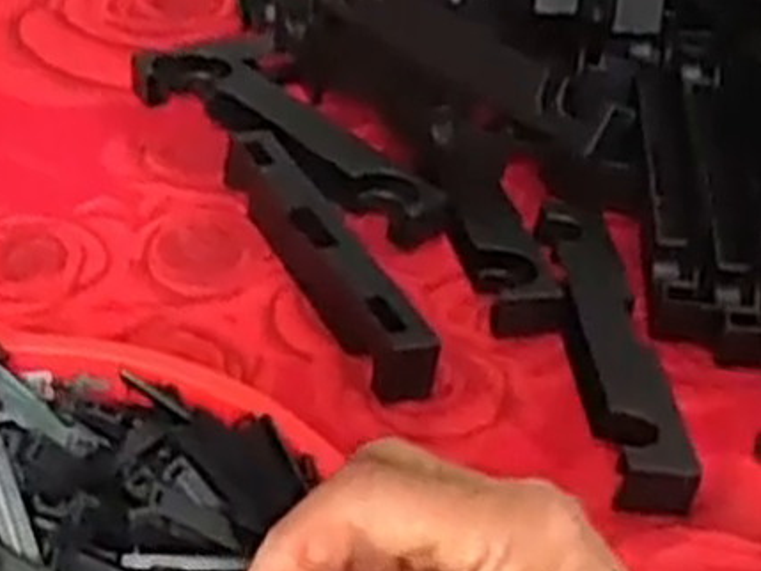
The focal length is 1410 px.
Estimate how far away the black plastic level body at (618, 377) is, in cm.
62.2
